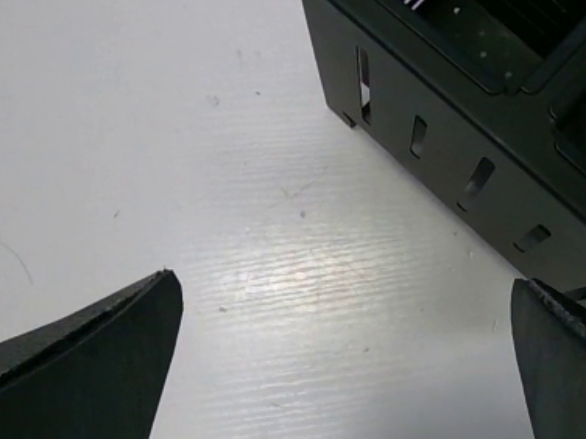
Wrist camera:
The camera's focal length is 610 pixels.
Please tell me the depth of point column 38, row 318 as seen from the camera. Measure in metres. Leave out the unit.
Answer: 0.344
Please tell me the depth of the black caddy at column 494, row 173 as seen from the camera. Measure in metres. Leave out the unit.
Answer: 0.213
Please tell me the depth of point column 563, row 368 as seen from the camera. Measure in metres. Leave out the unit.
Answer: 0.106
Please tell me the depth of point column 250, row 108 as seen from the camera. Measure in metres. Leave out the unit.
Answer: 0.345
Please tell me the depth of point column 474, row 36 as seen from the camera. Measure in metres. Leave out the unit.
Answer: 0.306
Please tell me the depth of point column 237, row 366 as seen from the camera. Measure in metres. Leave out the unit.
Answer: 0.322
Point column 211, row 257 is how far from the camera? Measure in metres. Leave out the unit.
Answer: 0.334
